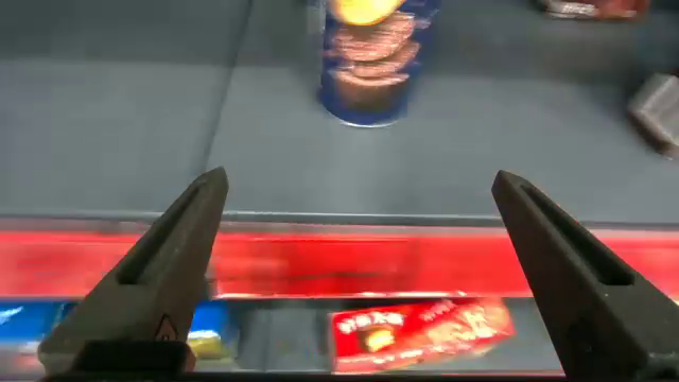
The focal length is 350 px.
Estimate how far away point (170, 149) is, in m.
0.205
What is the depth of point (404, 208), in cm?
19.1
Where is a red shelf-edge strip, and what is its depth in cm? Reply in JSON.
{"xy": [283, 265], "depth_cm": 18.6}
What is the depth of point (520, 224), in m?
0.104
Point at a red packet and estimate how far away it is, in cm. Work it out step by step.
Location: (389, 337)
Edges: (334, 345), (511, 322)
Span in pixels = √((511 − 334)² + (345 − 322)²) = 178 px
Physical span ≈ 24.4 cm
Depth = focal length × physical span / span in pixels = 350 × 24.4 / 178 = 48.0 cm
